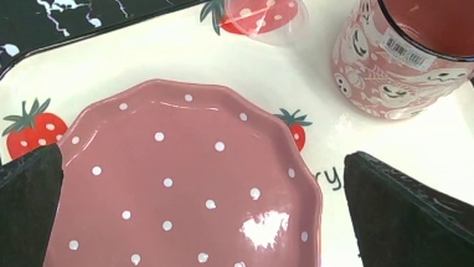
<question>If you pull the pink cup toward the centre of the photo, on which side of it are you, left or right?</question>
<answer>Left.</answer>
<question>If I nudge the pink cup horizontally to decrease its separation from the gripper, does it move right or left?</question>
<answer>Left.</answer>
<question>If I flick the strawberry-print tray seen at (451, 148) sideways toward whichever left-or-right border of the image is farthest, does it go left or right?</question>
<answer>Left.</answer>
